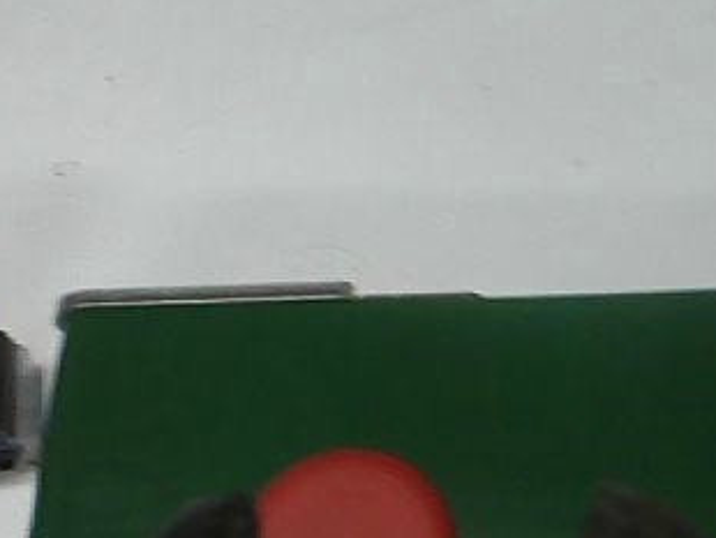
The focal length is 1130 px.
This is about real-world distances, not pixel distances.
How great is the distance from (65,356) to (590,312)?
0.137m

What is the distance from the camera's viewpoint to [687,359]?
0.279 metres

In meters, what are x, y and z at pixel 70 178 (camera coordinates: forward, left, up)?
(0.407, 0.101, 0.031)

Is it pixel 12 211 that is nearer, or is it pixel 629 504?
pixel 629 504

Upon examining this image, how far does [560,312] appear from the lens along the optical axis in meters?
0.289

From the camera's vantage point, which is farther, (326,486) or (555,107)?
(555,107)

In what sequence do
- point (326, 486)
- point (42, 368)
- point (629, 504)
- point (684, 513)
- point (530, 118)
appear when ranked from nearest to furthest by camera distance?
point (629, 504) < point (326, 486) < point (684, 513) < point (42, 368) < point (530, 118)

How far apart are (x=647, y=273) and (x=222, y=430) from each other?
15.7 cm

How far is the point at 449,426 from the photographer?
278 millimetres

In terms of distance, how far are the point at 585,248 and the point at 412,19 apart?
0.116 meters

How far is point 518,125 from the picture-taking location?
1.313 ft

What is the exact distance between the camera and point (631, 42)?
0.413m

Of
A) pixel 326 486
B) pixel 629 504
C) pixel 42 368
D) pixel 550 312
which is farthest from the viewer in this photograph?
pixel 42 368

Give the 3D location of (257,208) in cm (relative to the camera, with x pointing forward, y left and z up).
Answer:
(39.4, 3.4, 2.1)

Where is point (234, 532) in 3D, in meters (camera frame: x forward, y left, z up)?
(0.113, 0.012, -0.026)

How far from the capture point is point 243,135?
409 mm

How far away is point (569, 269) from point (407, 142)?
75mm

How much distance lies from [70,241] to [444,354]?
6.49 inches

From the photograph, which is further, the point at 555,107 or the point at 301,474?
the point at 555,107

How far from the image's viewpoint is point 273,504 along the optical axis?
0.220 meters

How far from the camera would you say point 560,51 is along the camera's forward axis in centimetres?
41.4

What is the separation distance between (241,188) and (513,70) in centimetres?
10.8

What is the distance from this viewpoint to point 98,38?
0.437 meters
